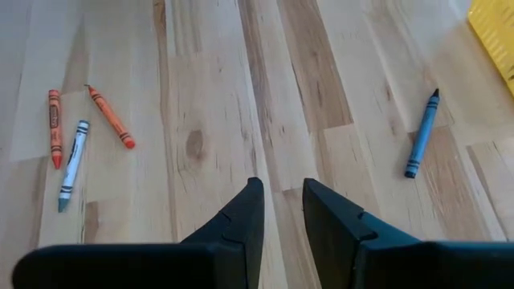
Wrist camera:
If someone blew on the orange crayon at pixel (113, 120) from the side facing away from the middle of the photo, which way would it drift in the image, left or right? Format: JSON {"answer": "right"}
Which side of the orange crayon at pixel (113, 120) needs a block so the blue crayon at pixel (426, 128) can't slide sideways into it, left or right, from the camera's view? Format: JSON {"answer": "right"}
